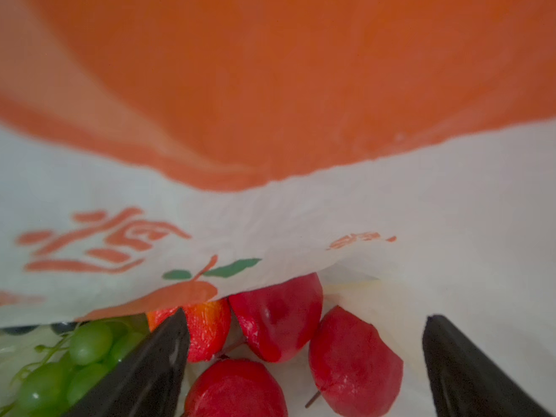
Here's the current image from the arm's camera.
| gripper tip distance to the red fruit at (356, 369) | 0.115 metres. |
